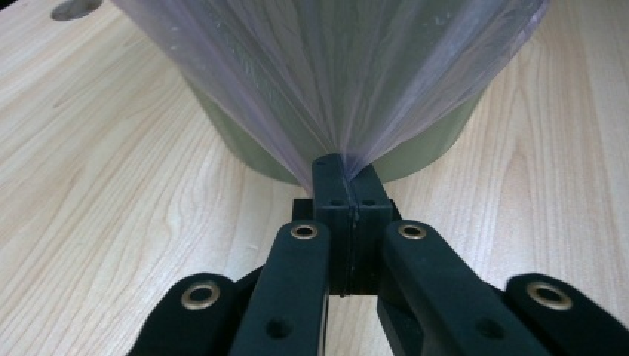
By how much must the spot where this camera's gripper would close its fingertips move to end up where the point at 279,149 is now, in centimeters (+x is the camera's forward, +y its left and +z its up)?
(0.3, 2.2, 1.8)

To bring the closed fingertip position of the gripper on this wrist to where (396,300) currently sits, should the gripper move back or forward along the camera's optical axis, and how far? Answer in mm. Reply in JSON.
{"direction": "back", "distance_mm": 39}

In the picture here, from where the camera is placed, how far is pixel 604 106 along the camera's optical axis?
0.180 m

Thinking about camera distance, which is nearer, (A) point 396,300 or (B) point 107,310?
(A) point 396,300

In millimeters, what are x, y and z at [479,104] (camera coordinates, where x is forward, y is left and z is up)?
(190, -98, 44)

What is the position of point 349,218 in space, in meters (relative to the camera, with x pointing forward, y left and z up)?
(0.082, -0.009, -0.010)

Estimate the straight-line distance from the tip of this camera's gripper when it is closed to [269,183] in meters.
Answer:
0.065

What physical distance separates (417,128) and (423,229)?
0.136 feet

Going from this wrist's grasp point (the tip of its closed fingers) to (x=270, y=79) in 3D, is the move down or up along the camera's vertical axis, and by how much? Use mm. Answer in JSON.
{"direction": "up", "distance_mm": 37}

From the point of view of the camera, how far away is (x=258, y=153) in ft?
0.516

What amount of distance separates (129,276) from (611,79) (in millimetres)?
286

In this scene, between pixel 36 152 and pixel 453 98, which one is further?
pixel 36 152

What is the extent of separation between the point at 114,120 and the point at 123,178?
5.4 cm

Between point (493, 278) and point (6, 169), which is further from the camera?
point (6, 169)

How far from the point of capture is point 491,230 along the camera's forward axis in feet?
0.473

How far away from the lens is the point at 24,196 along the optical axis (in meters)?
0.180

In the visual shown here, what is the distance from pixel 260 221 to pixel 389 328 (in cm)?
9.3

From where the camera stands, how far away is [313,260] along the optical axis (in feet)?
0.217

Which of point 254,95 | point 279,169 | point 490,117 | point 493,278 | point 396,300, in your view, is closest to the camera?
point 396,300

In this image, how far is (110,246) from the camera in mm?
156

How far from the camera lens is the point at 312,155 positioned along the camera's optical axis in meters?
0.116

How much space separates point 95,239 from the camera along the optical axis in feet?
0.523

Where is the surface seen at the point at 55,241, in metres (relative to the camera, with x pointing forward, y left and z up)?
(0.161, 0.131, -0.032)

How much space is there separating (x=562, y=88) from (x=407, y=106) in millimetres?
156

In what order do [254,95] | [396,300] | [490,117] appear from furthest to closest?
1. [490,117]
2. [254,95]
3. [396,300]

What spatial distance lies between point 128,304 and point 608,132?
0.251 metres

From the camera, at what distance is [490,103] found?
191 millimetres
